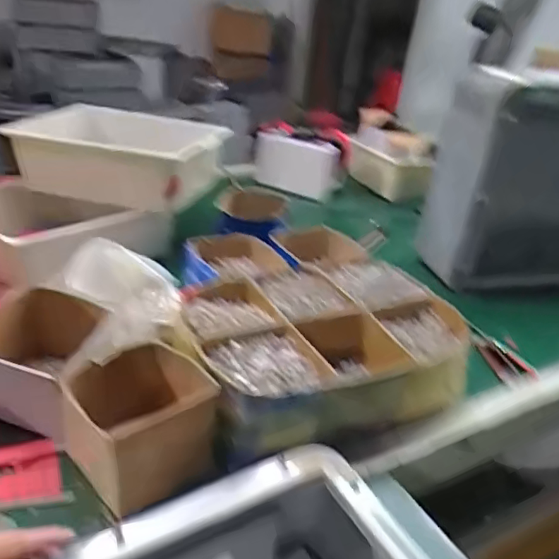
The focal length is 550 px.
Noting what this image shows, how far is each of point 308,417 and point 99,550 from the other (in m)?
0.33

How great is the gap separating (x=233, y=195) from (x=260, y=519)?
0.92 m

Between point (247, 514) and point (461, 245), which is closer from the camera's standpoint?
point (247, 514)

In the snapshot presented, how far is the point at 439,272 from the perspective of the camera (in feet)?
3.84

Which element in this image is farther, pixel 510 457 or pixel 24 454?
pixel 510 457

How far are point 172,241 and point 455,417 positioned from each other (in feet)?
2.28

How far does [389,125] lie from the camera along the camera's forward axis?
169.2 centimetres

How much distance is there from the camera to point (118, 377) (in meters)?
0.65

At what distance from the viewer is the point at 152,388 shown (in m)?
0.65

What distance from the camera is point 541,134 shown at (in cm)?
102.5

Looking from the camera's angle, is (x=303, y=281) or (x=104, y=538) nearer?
(x=104, y=538)

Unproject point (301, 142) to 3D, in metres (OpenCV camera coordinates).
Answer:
(0.062, -0.384, 1.541)

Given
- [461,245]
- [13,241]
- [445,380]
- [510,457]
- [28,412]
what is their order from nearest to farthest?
[28,412]
[445,380]
[13,241]
[461,245]
[510,457]

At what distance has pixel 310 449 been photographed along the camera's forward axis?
52.0cm

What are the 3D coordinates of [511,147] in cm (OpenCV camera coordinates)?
(43.2, -24.5, 102.0)

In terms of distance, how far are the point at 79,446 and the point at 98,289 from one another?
250 millimetres

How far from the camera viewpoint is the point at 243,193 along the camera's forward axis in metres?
1.30

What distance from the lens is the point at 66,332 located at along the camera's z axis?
0.73m

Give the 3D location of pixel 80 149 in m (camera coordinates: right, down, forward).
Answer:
(-0.366, -0.239, 1.006)

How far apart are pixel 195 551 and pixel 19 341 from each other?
43.3 centimetres

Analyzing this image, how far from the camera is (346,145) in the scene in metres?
1.49

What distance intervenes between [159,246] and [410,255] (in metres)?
0.55

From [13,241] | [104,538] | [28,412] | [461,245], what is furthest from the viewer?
[461,245]
